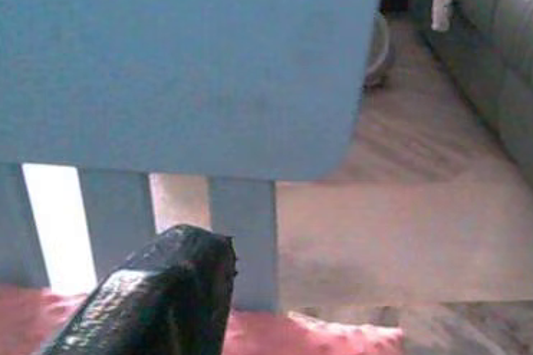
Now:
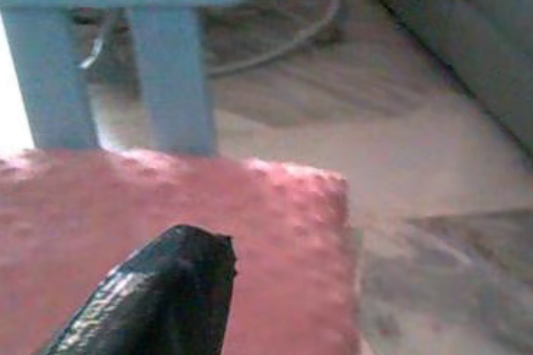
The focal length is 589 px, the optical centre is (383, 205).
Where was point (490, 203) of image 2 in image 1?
[529, 291]
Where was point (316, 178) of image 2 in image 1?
[378, 351]
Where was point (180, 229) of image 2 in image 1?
on the gripper
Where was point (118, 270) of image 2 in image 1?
on the gripper
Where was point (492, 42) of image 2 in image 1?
out of view
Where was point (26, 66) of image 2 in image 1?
[99, 219]
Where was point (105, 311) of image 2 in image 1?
on the gripper
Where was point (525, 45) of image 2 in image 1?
out of view
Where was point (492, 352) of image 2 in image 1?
out of view
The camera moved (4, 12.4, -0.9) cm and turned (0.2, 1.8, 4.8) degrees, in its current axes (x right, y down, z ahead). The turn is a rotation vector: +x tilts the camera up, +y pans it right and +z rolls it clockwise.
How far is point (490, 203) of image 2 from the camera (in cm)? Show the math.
Same point in image 1: (529, 291)
Lens distortion: small
With the camera's turn undone = (529, 291) rotated by (-0.2, -1.8, -4.8) degrees = (516, 281)
Shift in y = 281 − 203 = 78 px
Pixels from centre = 281 − 205 = 76 px
Depth = (focal length × move down − pixels from centre × move ahead) ÷ shift = (589 × 12.4 − 76 × (-0.9)) ÷ 78 = (7303.6 − (-68.4)) ÷ 78 = 7372 ÷ 78 = 94.5 cm
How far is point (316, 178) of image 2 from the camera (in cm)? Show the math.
Same point in image 1: (378, 351)
Lens distortion: small
With the camera's turn undone = (378, 351) rotated by (-0.2, -1.8, -4.8) degrees = (372, 354)
Shift in y = 354 − 178 = 176 px
Pixels from centre = 354 − 205 = 149 px
Depth = (focal length × move down − pixels from centre × move ahead) ÷ shift = (589 × 12.4 − 149 × (-0.9)) ÷ 176 = (7303.6 − (-134.1)) ÷ 176 = 7437.7 ÷ 176 = 42.3 cm
